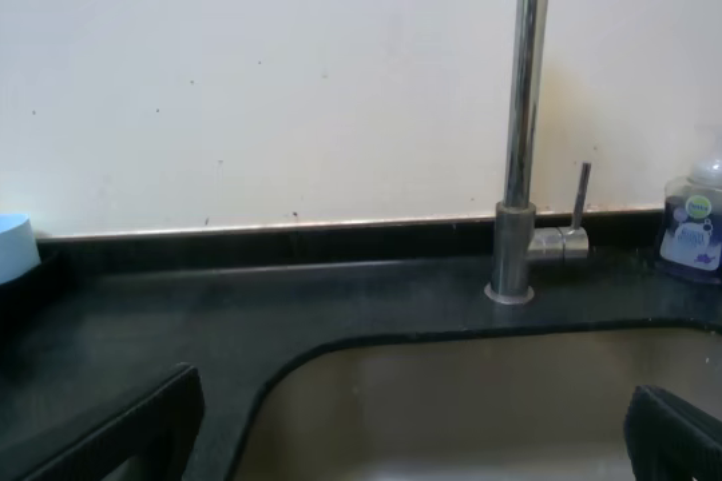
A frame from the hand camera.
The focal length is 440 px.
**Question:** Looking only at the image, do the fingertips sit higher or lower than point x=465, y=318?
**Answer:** The fingertips are lower in the image.

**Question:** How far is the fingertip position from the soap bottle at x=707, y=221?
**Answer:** That's about 444 mm.

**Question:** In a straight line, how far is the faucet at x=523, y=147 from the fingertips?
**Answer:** 313 mm.

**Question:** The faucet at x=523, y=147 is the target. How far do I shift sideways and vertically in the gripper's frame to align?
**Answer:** The sideways and vertical offset from the gripper's axis to the faucet at x=523, y=147 is 87 mm to the right and 27 mm down.

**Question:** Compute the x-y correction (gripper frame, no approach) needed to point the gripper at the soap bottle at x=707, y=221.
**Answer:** The gripper should go 284 mm to the right and 106 mm down.

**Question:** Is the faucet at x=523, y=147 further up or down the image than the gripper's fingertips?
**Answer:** In the image, the faucet at x=523, y=147 appears further up.

